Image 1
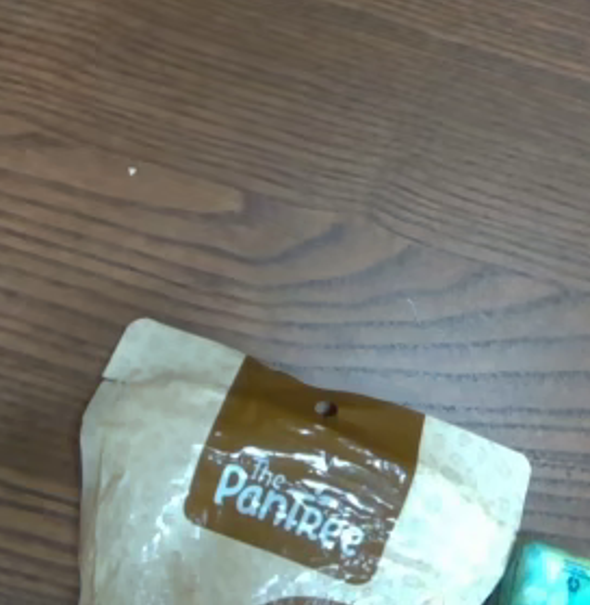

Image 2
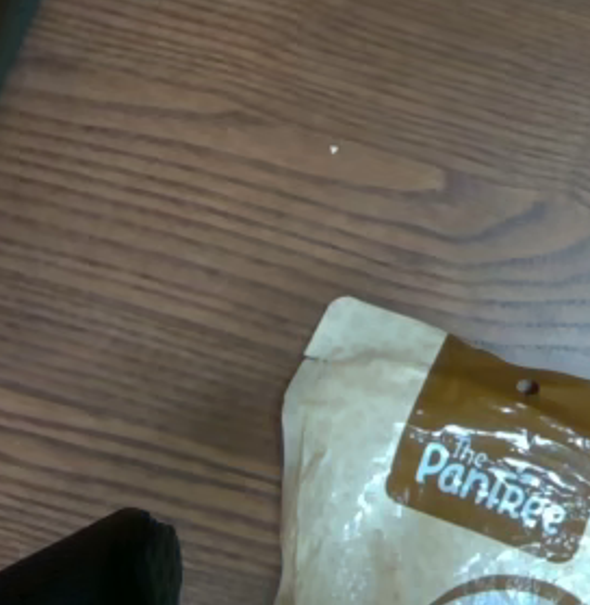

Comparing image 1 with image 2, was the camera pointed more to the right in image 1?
yes
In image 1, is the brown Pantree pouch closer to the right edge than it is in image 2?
no
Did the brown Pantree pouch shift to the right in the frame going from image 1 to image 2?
yes
